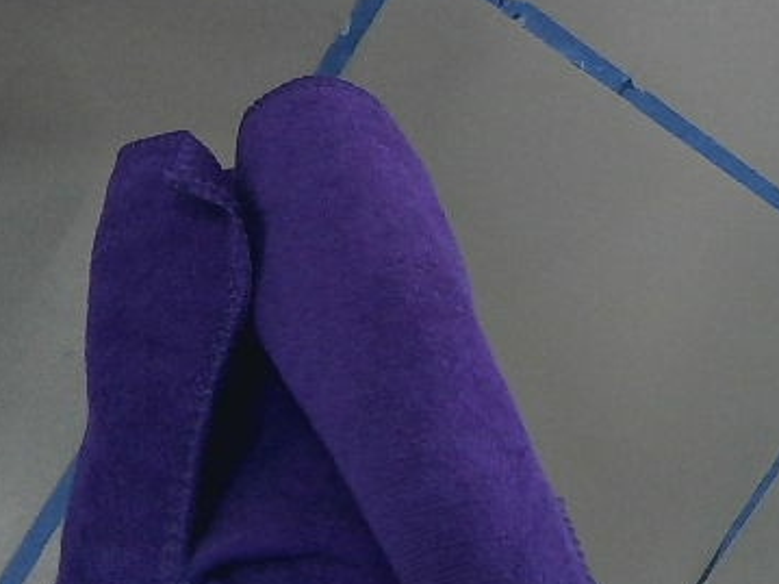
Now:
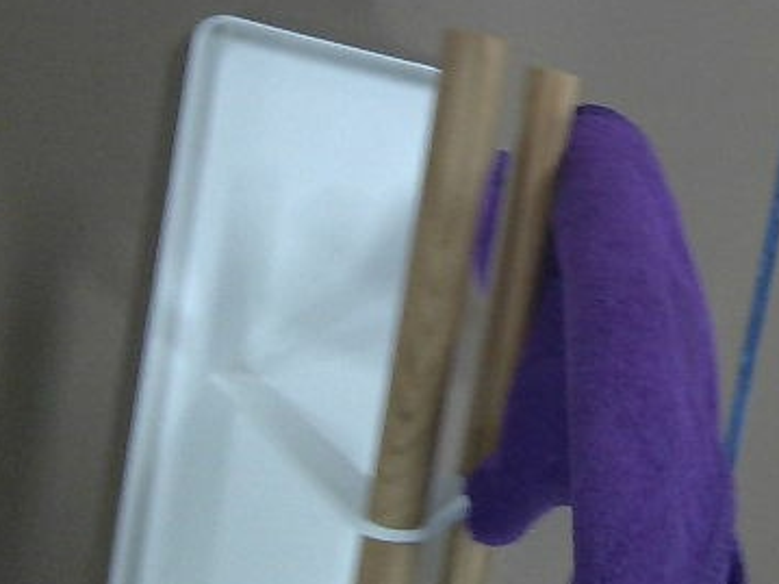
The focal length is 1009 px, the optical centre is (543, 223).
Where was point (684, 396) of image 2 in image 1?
moved
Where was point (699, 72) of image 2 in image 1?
out of view
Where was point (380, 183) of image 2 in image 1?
out of view
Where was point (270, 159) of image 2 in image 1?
out of view
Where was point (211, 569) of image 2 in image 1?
out of view
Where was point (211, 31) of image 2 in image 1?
out of view
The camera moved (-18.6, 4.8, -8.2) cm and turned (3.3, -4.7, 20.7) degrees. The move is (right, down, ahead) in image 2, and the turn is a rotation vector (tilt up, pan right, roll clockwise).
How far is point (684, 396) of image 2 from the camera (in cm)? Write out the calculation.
In image 1: it moved, so can't triangulate
Estimated depth ≈ 19.7 cm
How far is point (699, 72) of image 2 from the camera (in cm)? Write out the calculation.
In image 1: out of view, so can't triangulate
Estimated depth ≈ 45.2 cm
